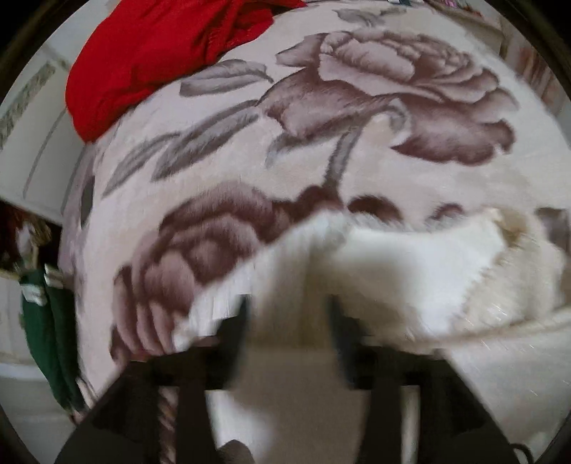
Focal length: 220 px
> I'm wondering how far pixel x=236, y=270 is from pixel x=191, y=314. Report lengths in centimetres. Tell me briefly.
As the crow flies, pixel x=191, y=314 to pixel x=236, y=270 is 6.7 centimeters.
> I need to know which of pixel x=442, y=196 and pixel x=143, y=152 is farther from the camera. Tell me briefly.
From the camera's viewpoint, the farther of pixel x=442, y=196 and pixel x=143, y=152 is pixel x=143, y=152.
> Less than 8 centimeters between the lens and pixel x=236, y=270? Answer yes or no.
No.
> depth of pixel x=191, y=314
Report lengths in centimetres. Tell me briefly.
The depth of pixel x=191, y=314 is 18.9 centimeters.
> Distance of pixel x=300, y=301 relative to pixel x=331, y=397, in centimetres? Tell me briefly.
A straight line from pixel x=331, y=397 to pixel x=300, y=301 would be 8.9 centimeters long.
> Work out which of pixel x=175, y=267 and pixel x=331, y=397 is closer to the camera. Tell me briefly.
Between pixel x=331, y=397 and pixel x=175, y=267, the nearer to the camera turns out to be pixel x=331, y=397.
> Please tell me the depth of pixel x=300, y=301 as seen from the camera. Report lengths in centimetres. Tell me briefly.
The range from the camera to pixel x=300, y=301 is 16.9 centimeters.
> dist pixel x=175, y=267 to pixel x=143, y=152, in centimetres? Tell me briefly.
Straight-line distance, pixel x=175, y=267 to pixel x=143, y=152: 24.7 centimeters.
